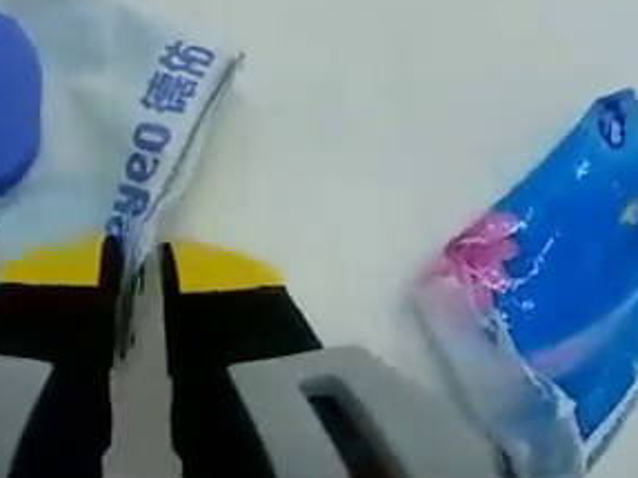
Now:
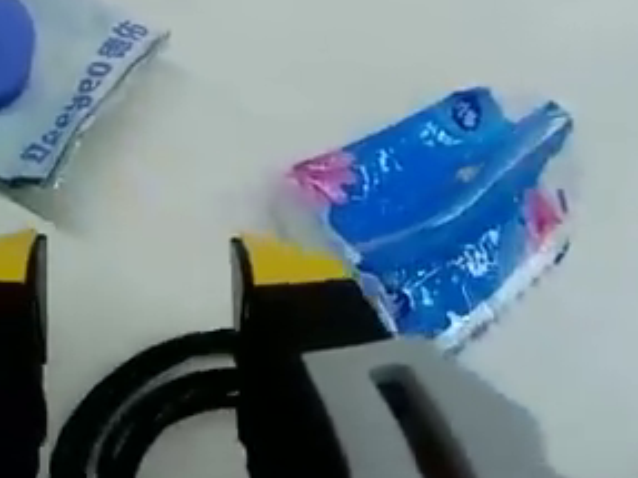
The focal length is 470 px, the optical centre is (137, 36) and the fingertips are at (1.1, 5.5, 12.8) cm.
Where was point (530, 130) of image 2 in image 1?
out of view
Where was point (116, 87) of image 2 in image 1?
[179, 159]
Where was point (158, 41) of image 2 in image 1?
[230, 69]
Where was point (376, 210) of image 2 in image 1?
[552, 293]
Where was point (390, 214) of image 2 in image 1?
[570, 297]
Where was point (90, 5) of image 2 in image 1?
[114, 16]
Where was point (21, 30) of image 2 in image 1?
[20, 66]
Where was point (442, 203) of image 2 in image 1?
[627, 268]
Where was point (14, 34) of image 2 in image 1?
[11, 74]
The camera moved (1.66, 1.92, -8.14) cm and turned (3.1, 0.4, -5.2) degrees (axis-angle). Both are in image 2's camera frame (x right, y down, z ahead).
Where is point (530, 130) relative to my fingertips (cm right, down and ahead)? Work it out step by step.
In image 1: out of view, so can't triangulate
Estimated depth: about 14.1 cm
Right of the camera: about 16.3 cm
Down from the camera: about 3.9 cm
From the fingertips = (right, down, depth) - fingertips = (16.3, 3.9, 14.1) - (1.1, 5.5, 12.8) = (15.2, -1.6, 1.3) cm
Between the fingers? no
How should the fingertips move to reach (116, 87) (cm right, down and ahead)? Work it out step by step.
In image 1: (179, 159)
Lens distortion: small
With the camera's turn undone = (179, 159) rotated by (-3.1, -0.4, 5.2) degrees = (164, 190)
Shift in y = 190 - 87 = 103 px
Pixels from centre = 190 - 36 = 154 px
Depth = (focal length * move down - pixels from centre * move ahead) / shift = (470 * 1.92 - 154 * (-8.14)) / 103 = (902.4 - (-1253.56)) / 103 = 2155.96 / 103 = 20.9 cm
Right of the camera = (x - centre x) * depth / focal length = (116 - 137) * 20.9 / 470 = -0.9 cm
Down from the camera = (y - centre y) * depth / focal length = (87 - 36) * 20.9 / 470 = 2.3 cm
From the fingertips = (right, down, depth) - fingertips = (-0.9, 2.3, 20.9) - (1.1, 5.5, 12.8) = (-2.0, -3.2, 8.1) cm
Between the fingers? no
